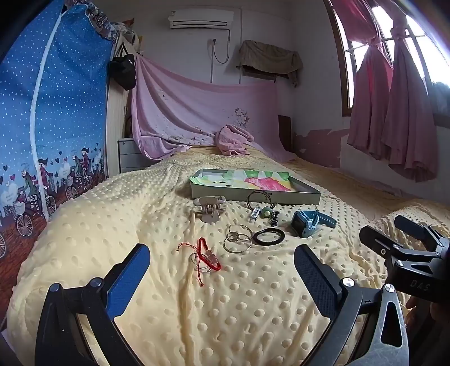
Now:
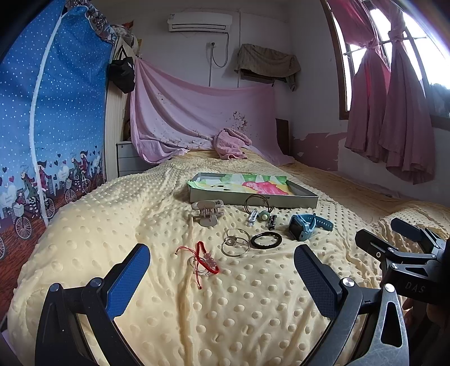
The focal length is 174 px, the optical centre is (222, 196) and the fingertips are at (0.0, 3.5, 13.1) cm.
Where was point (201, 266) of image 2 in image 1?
[203, 262]
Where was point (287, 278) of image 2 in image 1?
[290, 275]
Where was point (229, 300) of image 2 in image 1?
[231, 298]
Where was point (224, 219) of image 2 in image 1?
[226, 215]
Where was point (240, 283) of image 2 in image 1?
[243, 280]
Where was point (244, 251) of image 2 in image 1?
[246, 248]
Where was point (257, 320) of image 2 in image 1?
[259, 318]
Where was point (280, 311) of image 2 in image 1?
[283, 309]
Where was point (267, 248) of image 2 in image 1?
[269, 245]
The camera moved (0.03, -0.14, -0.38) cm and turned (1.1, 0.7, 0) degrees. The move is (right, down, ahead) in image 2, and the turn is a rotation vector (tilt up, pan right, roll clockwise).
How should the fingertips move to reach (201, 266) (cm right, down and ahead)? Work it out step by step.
Match in image 1: (203, 262)
Lens distortion: small
Corrected for the turn = (203, 262) rotated by (-1.1, -0.7, 0) degrees = (201, 266)
Parallax in x = 201 - 201 = 0 px, too small to triangulate
Depth by eye ≈ 22.8 cm
Right of the camera ≈ -2.8 cm
Down from the camera ≈ 9.8 cm
From the fingertips = (right, down, depth) - fingertips = (-2.8, 9.8, 22.8) - (0.0, 3.5, 13.1) = (-2.8, 6.3, 9.7) cm
Between the fingers? no
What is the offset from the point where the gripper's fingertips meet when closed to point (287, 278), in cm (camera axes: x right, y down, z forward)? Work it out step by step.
Match in image 1: (290, 275)
Lens distortion: too large to triangulate
Depth by eye ≈ 19.9 cm
Right of the camera ≈ 8.6 cm
Down from the camera ≈ 10.8 cm
From the fingertips = (right, down, depth) - fingertips = (8.6, 10.8, 19.9) - (0.0, 3.5, 13.1) = (8.6, 7.3, 6.8) cm
Between the fingers? no
